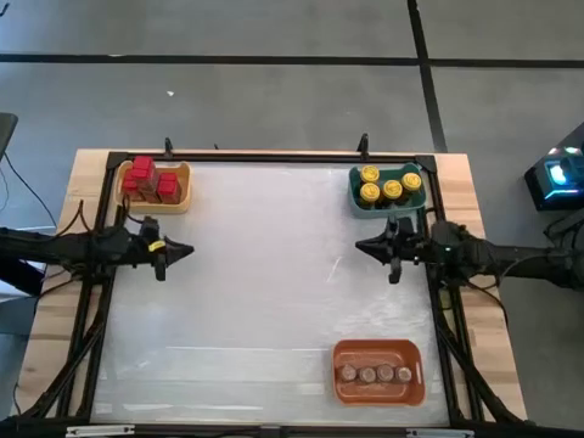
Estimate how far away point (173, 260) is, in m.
0.932
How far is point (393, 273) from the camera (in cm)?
82.9
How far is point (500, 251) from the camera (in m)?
0.847
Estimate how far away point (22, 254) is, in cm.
85.9
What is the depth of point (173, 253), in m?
0.931
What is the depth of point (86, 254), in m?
0.856
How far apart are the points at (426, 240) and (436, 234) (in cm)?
7.4
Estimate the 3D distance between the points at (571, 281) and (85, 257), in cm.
105.7
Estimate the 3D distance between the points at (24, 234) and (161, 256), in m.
0.288
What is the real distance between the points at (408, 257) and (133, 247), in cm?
62.5
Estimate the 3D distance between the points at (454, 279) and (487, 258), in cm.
9.8
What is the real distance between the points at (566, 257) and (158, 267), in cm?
86.5
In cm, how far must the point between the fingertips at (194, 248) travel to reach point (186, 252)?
2.1
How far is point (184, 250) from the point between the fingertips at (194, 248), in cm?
2.8
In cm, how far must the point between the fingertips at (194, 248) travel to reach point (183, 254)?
3.2
